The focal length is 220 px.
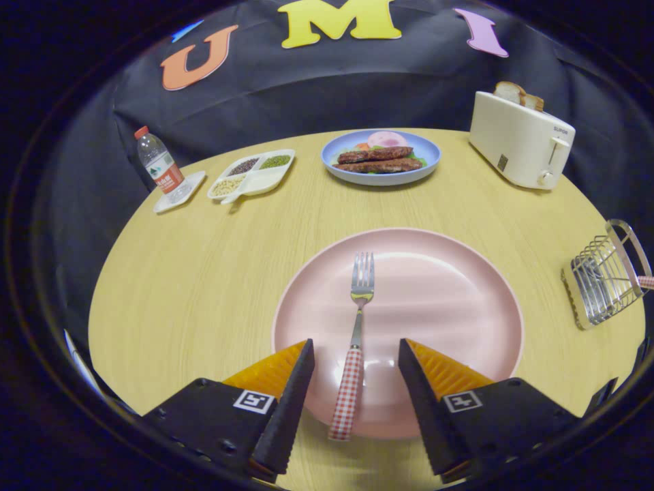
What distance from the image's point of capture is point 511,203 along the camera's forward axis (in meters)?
0.243

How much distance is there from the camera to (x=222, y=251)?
0.274m

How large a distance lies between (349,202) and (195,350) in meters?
0.290

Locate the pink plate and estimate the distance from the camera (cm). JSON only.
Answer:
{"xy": [466, 307], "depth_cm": 15.7}

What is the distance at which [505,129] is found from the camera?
0.710ft

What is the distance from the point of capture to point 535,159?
192 mm

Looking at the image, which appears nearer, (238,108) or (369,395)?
(369,395)

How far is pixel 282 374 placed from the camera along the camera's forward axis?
9.6 centimetres

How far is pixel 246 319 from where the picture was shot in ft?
0.644

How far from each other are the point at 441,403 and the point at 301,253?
21.2 centimetres

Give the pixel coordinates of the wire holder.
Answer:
[602, 279]

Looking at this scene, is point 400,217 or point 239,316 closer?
point 239,316

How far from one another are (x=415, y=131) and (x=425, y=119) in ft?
0.479

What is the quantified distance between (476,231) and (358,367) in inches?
8.63

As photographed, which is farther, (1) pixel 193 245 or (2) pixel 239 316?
(1) pixel 193 245

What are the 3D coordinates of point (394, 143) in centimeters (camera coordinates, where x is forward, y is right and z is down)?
(36.8, 12.1, -22.8)

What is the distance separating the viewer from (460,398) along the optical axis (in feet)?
0.170

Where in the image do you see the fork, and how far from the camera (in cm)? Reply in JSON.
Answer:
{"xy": [357, 320], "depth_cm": 17.0}

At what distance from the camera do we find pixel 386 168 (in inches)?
11.28

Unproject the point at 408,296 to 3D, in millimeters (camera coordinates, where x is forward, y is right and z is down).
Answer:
(179, 70, 52)

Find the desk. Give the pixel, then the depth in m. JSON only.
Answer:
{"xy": [193, 273], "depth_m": 0.256}
